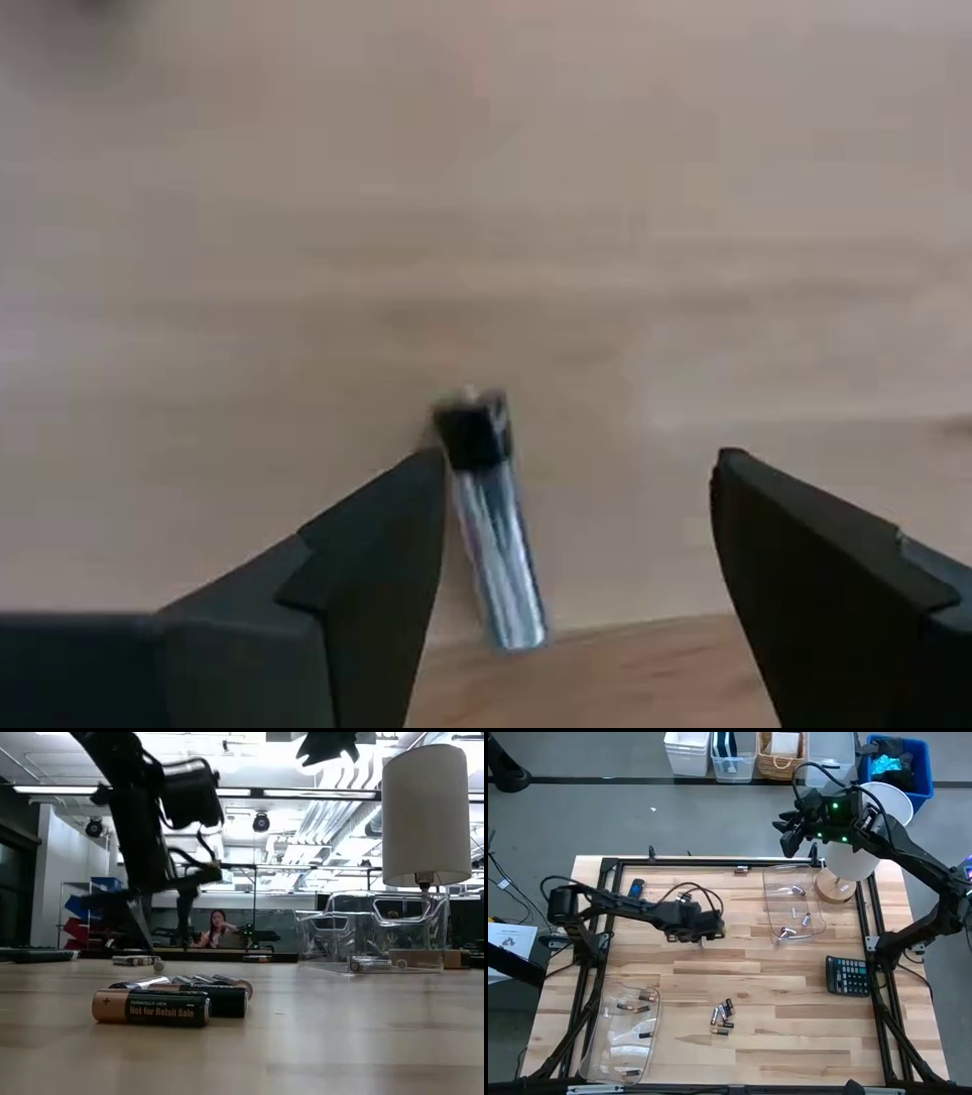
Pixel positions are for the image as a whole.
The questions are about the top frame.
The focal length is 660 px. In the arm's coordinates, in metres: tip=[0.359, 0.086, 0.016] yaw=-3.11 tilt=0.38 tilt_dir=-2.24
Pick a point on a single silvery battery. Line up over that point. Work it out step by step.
Single silvery battery: pixel (490, 530)
Going straight down, the gripper lands at: (540, 452)
Offset right in the picture ≈ -0.011 m
Offset up in the picture ≈ -0.016 m
Picture right, in the arm's axes = (cos(yaw), sin(yaw)) = (cos(-3.11), sin(-3.11)) = (-1.000, -0.032)
Picture up, in the arm's axes = (-sin(yaw), cos(yaw)) = (0.032, -1.000)
Move = offset right × picture right + offset up × picture up = -0.011 × (-1.000, -0.032) + (-0.016) × (0.032, -1.000) = (0.010, 0.016) m
New position = tip + move = (0.359, 0.086) + (0.010, 0.016) = (0.369, 0.102) m
Distance to move = √(0.010² + 0.016²) = 0.019 m
Lined up already (within 0.02 m)? 0.019 < 0.02, so yes
